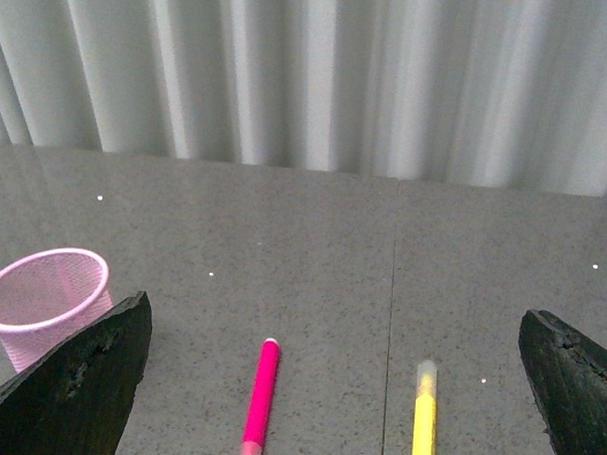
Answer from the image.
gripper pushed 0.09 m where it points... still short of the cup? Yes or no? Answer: Yes
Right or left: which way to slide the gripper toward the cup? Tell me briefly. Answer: left
